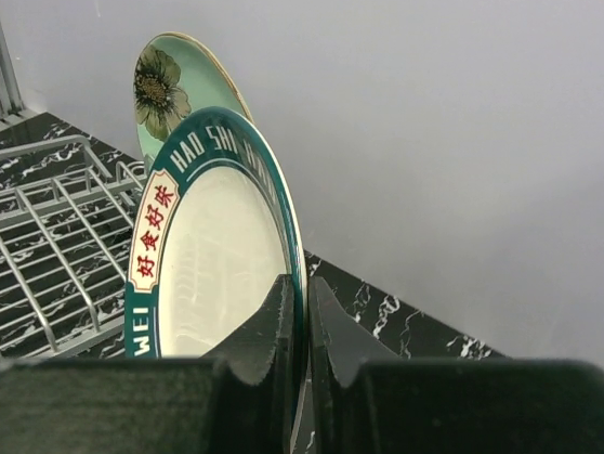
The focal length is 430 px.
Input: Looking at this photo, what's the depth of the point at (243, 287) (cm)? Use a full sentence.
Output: Along the camera's viewing axis, the point at (243, 287) is 19.9 cm out.
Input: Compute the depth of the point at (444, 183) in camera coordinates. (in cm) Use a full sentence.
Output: The distance from the camera to the point at (444, 183) is 52.7 cm.
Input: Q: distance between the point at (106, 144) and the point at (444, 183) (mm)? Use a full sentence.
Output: The point at (106, 144) and the point at (444, 183) sit about 595 mm from each other.
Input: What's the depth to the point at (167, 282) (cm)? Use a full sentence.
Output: The point at (167, 282) lies at roughly 24.3 cm from the camera.
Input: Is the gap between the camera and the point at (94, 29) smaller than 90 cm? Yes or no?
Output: yes
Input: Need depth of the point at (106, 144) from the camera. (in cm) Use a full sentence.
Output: From the viewpoint of this photo, the point at (106, 144) is 77.3 cm away.
